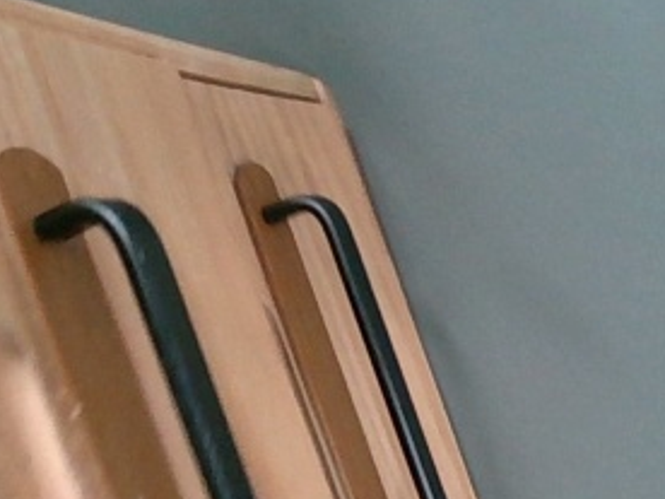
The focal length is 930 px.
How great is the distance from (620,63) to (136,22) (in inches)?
11.22

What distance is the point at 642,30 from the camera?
45.6cm

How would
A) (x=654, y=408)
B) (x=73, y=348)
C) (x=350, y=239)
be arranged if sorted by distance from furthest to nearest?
(x=654, y=408)
(x=350, y=239)
(x=73, y=348)

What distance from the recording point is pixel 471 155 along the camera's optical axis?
495 mm

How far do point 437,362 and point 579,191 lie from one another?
119 millimetres

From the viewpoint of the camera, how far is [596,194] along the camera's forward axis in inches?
18.41

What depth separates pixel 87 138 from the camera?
11.76 inches

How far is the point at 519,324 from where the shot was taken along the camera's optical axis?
48.7 cm

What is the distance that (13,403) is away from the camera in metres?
0.23

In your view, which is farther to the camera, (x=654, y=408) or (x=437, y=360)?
(x=437, y=360)

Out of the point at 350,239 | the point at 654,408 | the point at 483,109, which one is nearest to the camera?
the point at 350,239

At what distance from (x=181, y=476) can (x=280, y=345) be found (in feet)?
0.32

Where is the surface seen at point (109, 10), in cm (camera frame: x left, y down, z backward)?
(13.3, -14.1, -58.4)

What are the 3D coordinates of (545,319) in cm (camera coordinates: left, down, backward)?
(-11.2, 3.7, -48.1)

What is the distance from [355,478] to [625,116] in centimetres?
22.8

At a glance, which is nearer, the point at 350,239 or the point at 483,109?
the point at 350,239

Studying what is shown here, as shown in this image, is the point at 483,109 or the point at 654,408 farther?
the point at 483,109

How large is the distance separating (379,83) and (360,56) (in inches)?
0.72

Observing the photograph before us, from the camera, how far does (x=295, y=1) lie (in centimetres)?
53.2

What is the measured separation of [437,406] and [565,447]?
0.234ft

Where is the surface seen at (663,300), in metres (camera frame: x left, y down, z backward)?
(-0.165, 0.025, -0.455)

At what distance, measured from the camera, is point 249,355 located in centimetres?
33.2

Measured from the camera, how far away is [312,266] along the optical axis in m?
0.41
